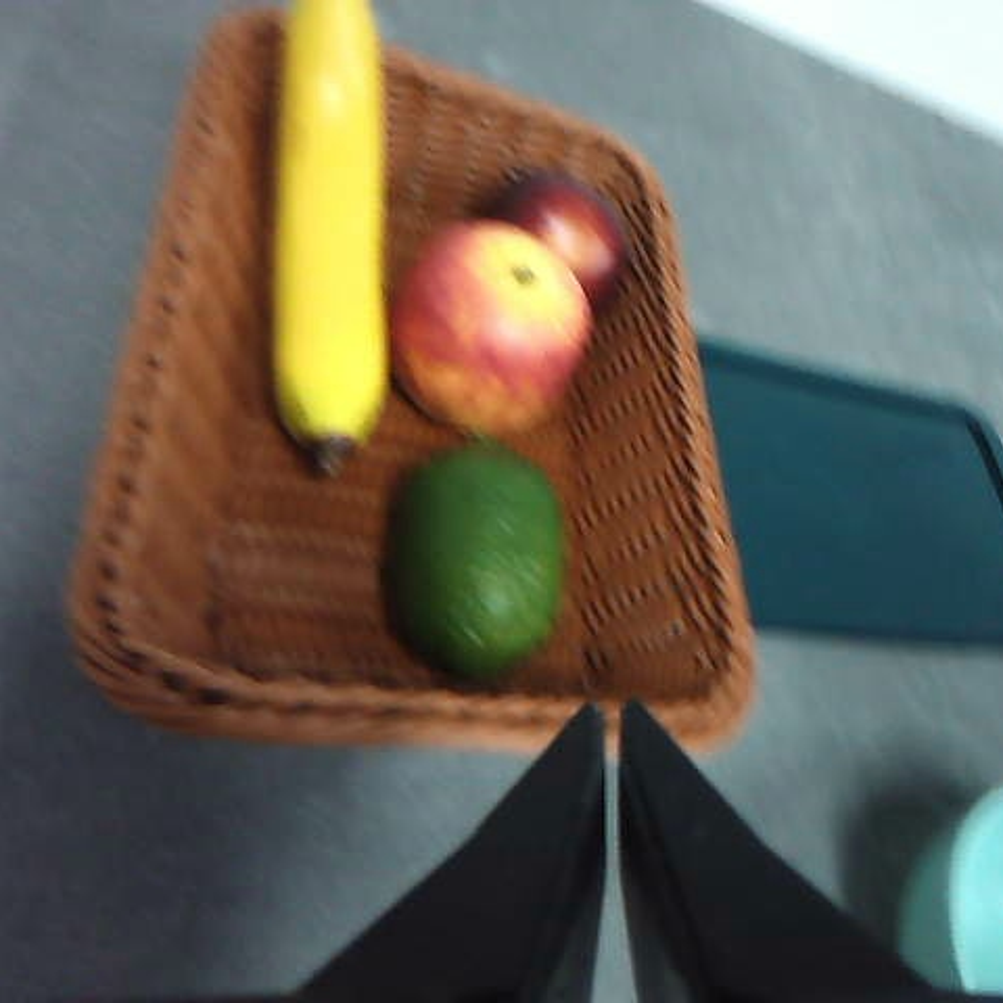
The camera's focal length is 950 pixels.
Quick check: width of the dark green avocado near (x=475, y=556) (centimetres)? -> About 5.8cm
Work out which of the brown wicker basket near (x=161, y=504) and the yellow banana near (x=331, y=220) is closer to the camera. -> The brown wicker basket
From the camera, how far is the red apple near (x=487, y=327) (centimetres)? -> About 32.3cm
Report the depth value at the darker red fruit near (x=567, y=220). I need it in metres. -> About 0.366m
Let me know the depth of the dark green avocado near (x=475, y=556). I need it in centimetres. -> About 28.4cm
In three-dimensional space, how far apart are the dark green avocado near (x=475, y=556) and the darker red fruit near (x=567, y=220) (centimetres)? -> About 15.2cm
